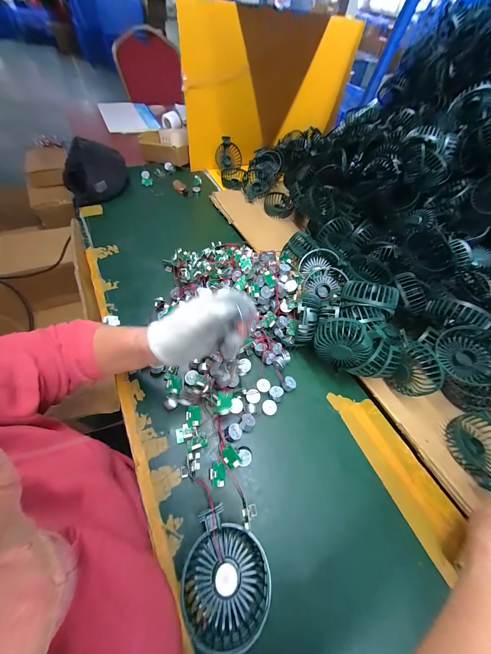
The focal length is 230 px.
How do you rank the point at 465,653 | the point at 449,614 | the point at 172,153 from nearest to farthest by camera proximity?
the point at 465,653, the point at 449,614, the point at 172,153

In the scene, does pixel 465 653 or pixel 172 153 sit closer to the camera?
pixel 465 653

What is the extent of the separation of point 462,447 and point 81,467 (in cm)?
51.2

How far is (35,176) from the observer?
972 mm

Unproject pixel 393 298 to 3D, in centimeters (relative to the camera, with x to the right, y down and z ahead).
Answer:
(24.5, -4.8, 37.7)

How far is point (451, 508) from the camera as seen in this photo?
33.0 cm

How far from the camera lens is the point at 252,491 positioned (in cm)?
32.0

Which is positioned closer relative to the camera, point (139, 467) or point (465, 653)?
point (465, 653)

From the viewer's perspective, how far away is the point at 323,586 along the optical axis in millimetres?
281

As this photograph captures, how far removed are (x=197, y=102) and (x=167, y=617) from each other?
3.453 ft

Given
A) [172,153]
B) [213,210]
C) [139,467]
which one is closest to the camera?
[139,467]

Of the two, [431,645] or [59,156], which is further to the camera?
[59,156]

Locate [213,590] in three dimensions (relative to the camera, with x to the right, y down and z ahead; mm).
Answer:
(-34, 279, 241)

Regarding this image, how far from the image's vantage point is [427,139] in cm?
55.9

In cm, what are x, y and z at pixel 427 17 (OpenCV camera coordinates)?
(54.6, -93.2, 68.6)

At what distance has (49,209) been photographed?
3.338 ft

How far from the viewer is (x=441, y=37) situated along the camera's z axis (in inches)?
26.87

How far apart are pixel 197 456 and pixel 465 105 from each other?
945 mm

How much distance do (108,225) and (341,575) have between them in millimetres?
874

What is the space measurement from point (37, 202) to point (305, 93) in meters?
1.158

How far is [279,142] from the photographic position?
809 mm

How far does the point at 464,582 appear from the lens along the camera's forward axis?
22.1 cm

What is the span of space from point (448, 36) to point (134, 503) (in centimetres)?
135.5
